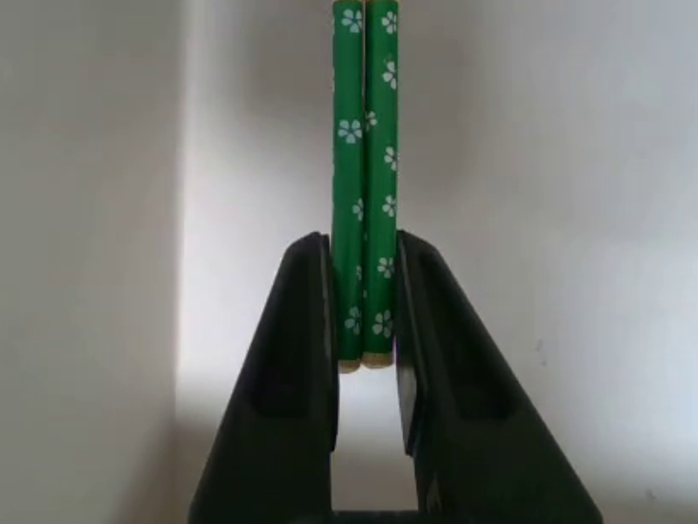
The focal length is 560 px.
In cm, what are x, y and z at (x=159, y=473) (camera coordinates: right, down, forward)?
(-8.2, 9.1, 23.5)

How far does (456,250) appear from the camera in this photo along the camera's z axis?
0.700 ft

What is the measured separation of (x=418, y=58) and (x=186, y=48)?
0.09 m

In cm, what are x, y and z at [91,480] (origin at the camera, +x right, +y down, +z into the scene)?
(-9.0, 7.6, 18.8)

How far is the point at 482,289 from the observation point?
0.704ft

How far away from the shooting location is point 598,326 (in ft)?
0.69

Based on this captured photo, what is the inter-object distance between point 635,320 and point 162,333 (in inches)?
7.11

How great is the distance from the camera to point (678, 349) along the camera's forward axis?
0.21 meters

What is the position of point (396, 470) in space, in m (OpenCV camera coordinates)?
(0.019, 0.085, 0.228)

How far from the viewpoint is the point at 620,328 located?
0.21m

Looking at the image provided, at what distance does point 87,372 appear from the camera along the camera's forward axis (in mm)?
179

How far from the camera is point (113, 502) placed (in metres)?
0.20

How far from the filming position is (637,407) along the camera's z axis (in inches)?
8.38

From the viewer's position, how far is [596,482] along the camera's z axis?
220mm
